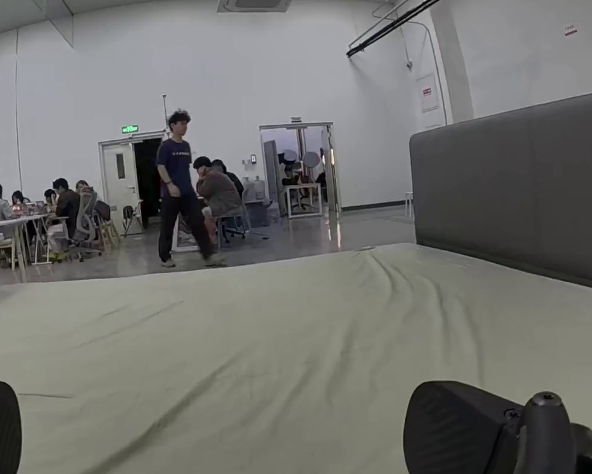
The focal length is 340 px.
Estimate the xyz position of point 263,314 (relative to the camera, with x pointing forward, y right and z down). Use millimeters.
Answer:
(880, -79, 204)

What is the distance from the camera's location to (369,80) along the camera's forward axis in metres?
7.793

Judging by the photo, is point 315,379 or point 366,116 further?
point 366,116

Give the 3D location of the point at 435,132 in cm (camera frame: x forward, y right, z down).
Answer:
(138.0, 61.9, -43.0)

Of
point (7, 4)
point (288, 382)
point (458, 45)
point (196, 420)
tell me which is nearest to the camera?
point (196, 420)

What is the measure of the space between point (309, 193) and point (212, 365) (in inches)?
289.77

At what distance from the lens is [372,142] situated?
8.020 metres

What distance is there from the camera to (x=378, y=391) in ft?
1.706

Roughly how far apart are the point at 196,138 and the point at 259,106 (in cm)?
155.9

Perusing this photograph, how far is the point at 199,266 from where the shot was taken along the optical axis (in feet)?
12.217

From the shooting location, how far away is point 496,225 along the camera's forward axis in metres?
1.118

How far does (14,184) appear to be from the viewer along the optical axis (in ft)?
18.128

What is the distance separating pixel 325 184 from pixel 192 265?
4.856 metres

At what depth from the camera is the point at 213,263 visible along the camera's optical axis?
12.748ft

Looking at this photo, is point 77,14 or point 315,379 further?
point 77,14

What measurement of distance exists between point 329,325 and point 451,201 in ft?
2.838

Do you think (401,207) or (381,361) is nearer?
(381,361)

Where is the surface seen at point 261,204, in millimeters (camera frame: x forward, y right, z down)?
(6371, -639, -606)

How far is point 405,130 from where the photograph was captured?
8.202m

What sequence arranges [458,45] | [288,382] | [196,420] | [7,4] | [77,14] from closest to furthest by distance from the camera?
[196,420] → [288,382] → [7,4] → [77,14] → [458,45]

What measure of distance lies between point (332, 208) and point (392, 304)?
7168 millimetres

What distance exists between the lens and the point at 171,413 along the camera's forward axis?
1.510ft

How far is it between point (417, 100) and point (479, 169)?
8.107m
